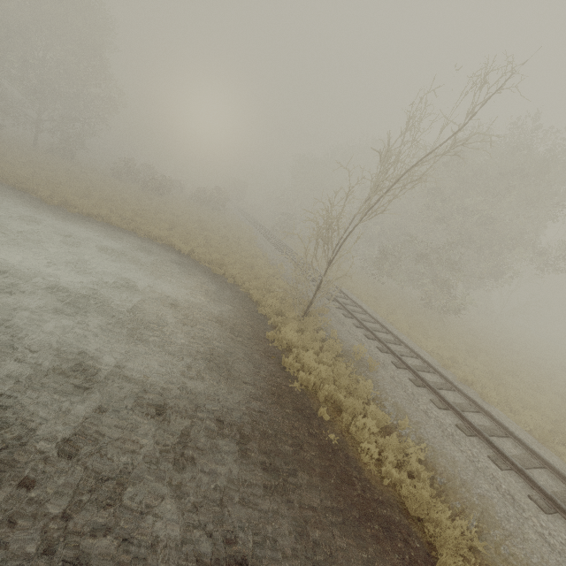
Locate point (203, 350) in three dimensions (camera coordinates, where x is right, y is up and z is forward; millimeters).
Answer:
(-2393, -2045, 8555)

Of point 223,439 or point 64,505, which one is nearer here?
point 64,505

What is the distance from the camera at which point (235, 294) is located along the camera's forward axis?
13703 mm

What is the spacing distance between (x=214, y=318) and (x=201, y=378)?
351 centimetres

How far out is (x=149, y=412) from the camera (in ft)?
19.4

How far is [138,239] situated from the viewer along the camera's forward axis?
16.3 meters

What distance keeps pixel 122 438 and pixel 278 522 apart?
3132 mm

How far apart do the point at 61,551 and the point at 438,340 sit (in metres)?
17.7

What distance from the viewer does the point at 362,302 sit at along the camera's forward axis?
750 inches

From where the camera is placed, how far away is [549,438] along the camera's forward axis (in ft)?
30.9

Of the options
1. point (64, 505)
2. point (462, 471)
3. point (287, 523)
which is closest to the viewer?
point (64, 505)

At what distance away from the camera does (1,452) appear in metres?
4.35

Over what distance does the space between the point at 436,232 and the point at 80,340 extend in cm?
2865

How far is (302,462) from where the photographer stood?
6.03 meters

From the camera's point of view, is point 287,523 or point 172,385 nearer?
point 287,523

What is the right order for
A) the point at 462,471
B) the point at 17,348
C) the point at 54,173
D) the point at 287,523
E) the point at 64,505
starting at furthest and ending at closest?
the point at 54,173 → the point at 462,471 → the point at 17,348 → the point at 287,523 → the point at 64,505

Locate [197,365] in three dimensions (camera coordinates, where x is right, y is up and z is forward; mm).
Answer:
(-2358, -2285, 7820)

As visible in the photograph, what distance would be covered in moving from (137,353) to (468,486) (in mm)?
8500

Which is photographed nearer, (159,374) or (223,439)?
(223,439)

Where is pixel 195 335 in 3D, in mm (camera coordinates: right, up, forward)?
(-2847, -1702, 9156)

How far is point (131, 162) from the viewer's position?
1320 inches

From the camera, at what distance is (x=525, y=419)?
10.9 meters

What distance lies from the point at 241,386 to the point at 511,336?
103ft
